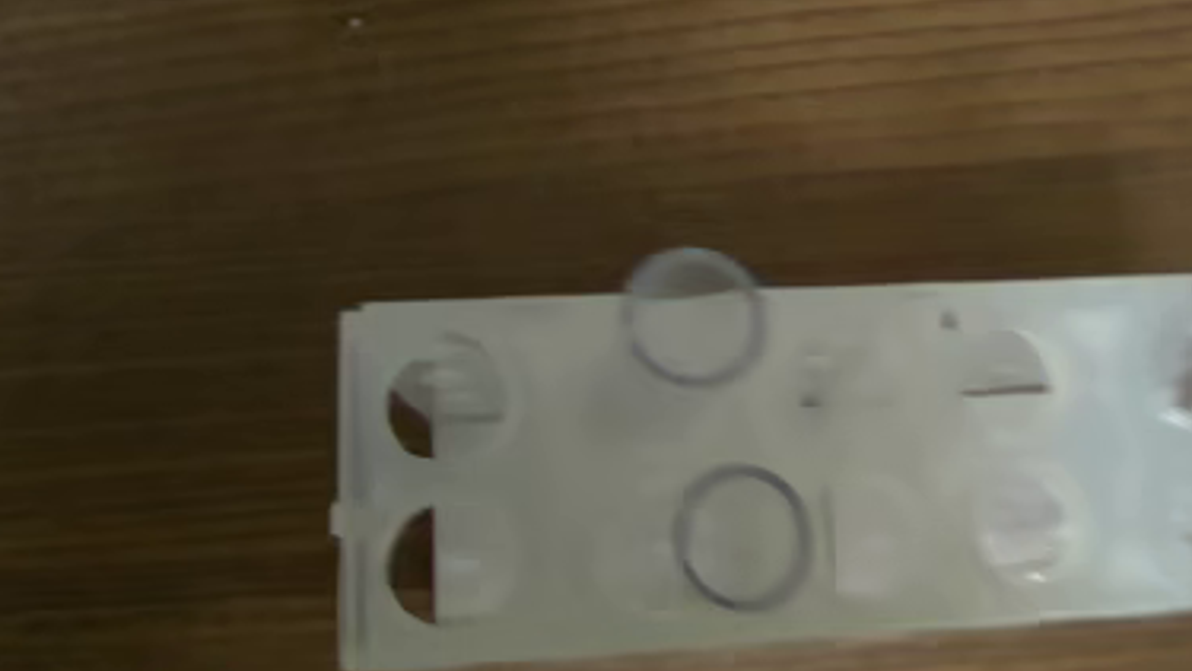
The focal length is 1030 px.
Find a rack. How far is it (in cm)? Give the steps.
Pixel: (894, 484)
Edges: (904, 287), (930, 626)
Apparent size = √((930 − 904)² + (626 − 287)²) = 340 px
Real size ≈ 5.2 cm
Depth = focal length × real size / apparent size = 1030 × 5.2 / 340 = 15.8 cm
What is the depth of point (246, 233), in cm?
24.7
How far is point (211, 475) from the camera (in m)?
0.234
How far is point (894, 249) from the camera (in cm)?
26.3
